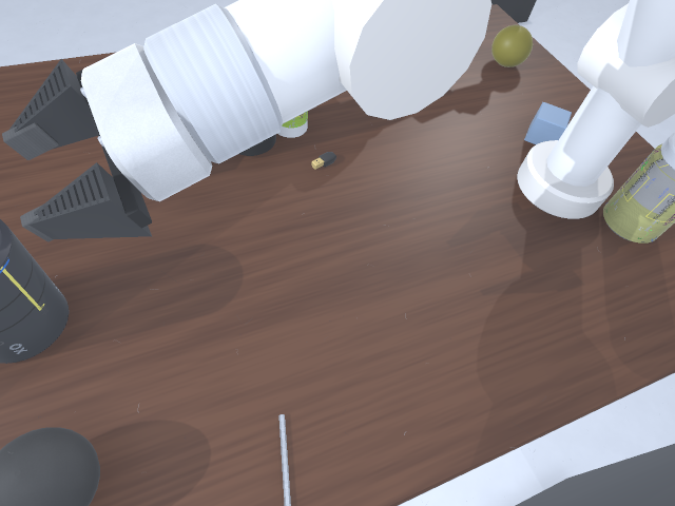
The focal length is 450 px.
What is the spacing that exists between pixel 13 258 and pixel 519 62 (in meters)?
0.665

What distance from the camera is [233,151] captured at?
0.723 feet

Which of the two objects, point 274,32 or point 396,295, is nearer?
point 274,32

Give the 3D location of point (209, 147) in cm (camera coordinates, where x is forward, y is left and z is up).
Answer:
(20.8, 5.9, 4.9)

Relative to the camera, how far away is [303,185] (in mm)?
511

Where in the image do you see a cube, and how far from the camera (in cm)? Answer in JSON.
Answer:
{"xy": [547, 123], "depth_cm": 56.1}

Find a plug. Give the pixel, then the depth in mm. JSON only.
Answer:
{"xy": [324, 160], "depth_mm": 522}

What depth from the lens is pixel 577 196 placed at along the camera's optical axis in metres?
0.492

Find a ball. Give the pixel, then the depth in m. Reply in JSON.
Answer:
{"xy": [512, 45], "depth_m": 0.645}

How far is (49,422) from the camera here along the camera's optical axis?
0.346 metres

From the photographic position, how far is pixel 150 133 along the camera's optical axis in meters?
0.191

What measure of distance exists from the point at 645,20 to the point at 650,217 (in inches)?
8.16

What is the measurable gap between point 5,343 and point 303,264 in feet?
0.813

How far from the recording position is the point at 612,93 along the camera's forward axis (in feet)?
1.366

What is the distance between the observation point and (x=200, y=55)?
0.191 m

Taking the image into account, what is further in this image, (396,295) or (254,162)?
(254,162)

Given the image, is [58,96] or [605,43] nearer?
[58,96]

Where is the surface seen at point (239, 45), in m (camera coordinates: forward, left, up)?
(0.192, 0.041, 0.088)

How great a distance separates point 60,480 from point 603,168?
548mm

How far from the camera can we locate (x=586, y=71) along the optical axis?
42.8 cm
